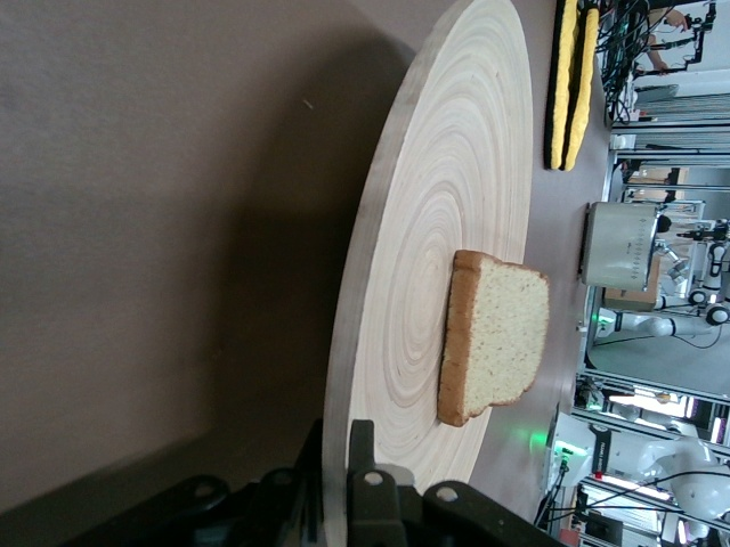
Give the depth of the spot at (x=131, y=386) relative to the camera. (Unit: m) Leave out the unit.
0.124
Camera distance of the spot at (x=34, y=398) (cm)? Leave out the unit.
10.2
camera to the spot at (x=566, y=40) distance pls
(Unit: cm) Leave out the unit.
57.0
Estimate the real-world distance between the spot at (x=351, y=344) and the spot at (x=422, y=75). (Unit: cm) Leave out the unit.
8.9
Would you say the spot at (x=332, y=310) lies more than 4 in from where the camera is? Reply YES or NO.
YES
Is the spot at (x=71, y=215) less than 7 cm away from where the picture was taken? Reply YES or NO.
NO
